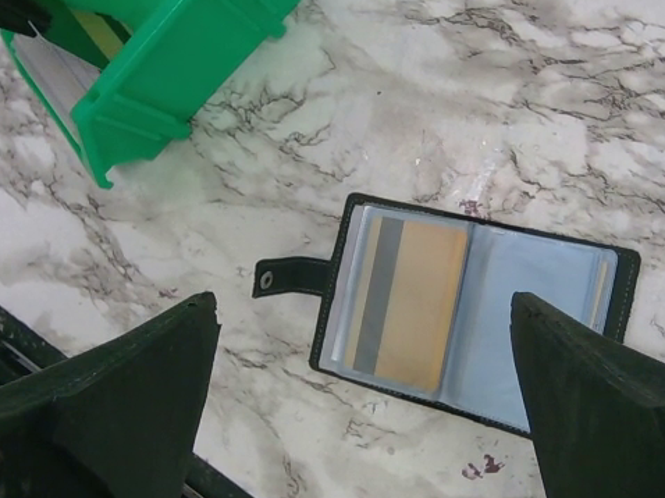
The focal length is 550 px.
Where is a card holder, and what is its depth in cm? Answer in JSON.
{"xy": [416, 284], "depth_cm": 29.1}
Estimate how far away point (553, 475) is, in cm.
11.4
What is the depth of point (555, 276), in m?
0.269
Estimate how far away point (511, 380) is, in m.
0.272
